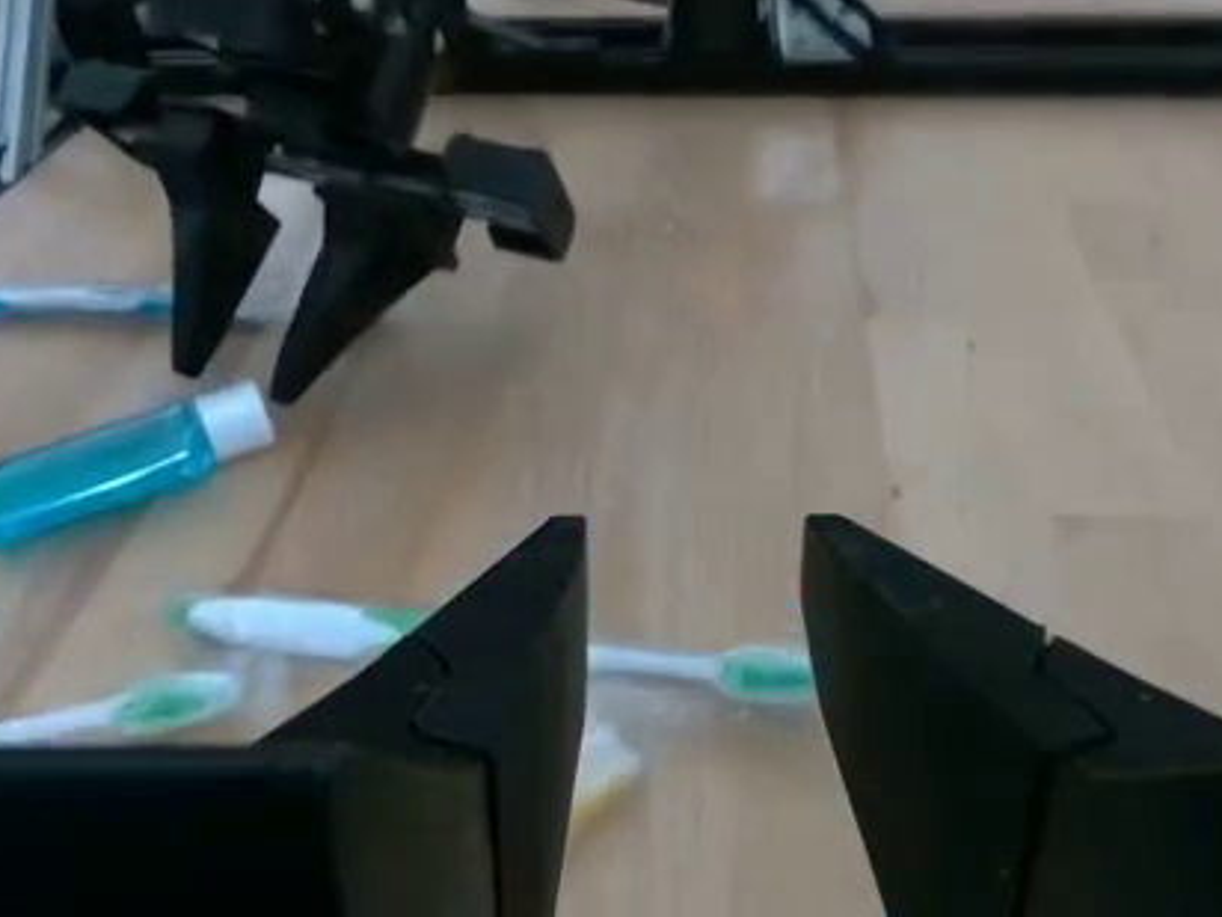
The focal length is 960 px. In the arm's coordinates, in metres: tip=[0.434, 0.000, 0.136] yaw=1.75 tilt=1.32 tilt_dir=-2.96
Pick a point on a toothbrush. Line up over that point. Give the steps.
Toothbrush: pixel (289, 624)
Where the gripper would land: below the picture
Error right in the picture ≈ -0.099 m
Error up in the picture ≈ 0.096 m
Picture right, in the arm's axes = (cos(yaw), sin(yaw)) = (cos(1.75), sin(1.75)) = (-0.178, 0.984)
Picture up, in the arm's axes = (-sin(yaw), cos(yaw)) = (-0.984, -0.178)
Move = error right × picture right + error up × picture up = -0.099 × (-0.178, 0.984) + 0.096 × (-0.984, -0.178) = (-0.077, -0.115) m
Goal = tip + move = (0.434, 0.000) + (-0.077, -0.115) = (0.357, -0.115) m
Distance to move = √((-0.077)² + (-0.115)²) = 0.138 m
Lined up before the move (within 0.02 m)? 0.138 ≥ 0.02, so no
